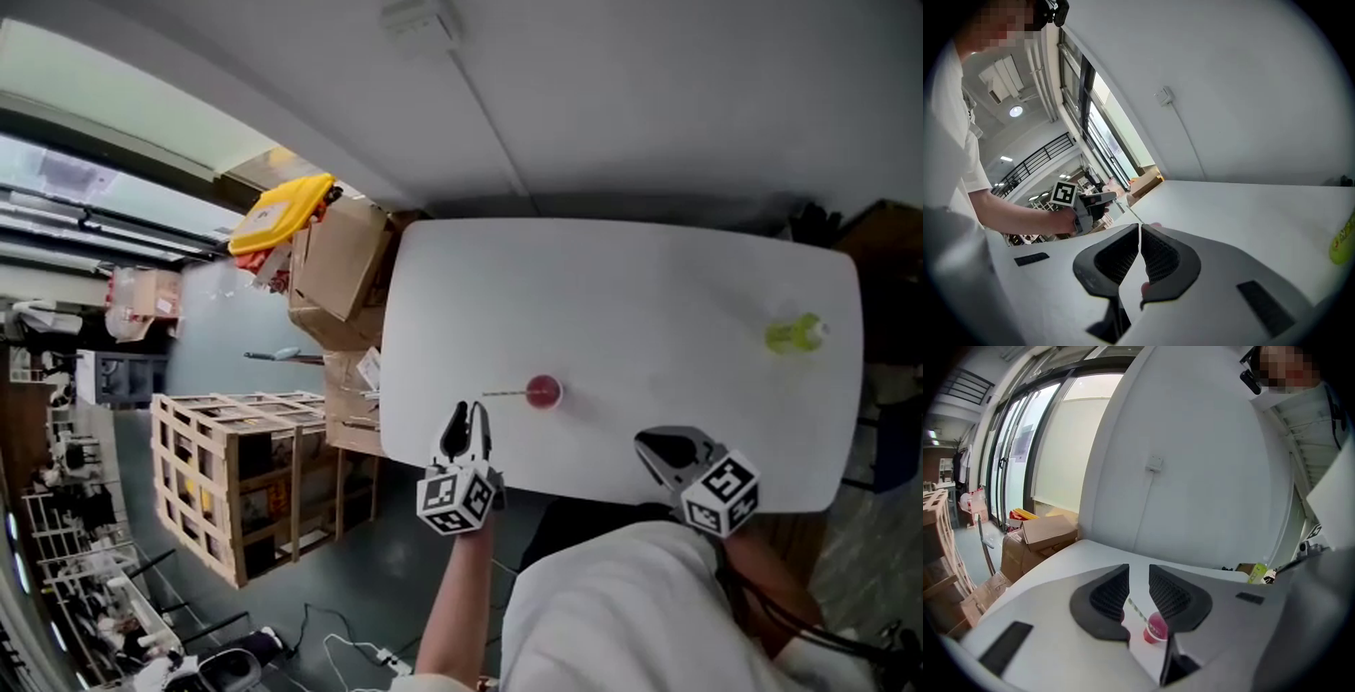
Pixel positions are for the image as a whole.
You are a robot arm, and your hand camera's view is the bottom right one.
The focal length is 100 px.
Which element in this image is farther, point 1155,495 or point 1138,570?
point 1155,495

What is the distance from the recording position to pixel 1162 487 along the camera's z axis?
54.3cm

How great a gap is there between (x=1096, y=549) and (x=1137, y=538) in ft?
0.802

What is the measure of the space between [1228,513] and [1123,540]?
2.426ft

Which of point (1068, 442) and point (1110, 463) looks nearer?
point (1110, 463)

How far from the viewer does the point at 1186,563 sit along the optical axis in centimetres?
65.5

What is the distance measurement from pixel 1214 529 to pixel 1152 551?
17.71 inches

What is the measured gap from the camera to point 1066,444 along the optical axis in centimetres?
71.8

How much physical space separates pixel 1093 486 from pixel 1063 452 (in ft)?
2.244

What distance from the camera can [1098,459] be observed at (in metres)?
0.484

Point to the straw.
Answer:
(1138, 610)

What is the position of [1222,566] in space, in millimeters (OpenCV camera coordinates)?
(717, 419, 682)

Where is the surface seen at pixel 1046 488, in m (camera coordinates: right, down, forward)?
(-0.944, -0.305, 0.811)

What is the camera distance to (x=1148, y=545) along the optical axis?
621mm

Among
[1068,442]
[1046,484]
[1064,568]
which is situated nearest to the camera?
[1064,568]

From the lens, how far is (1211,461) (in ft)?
1.646

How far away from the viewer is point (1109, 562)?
429 mm

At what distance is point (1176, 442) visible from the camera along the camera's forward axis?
0.482 metres
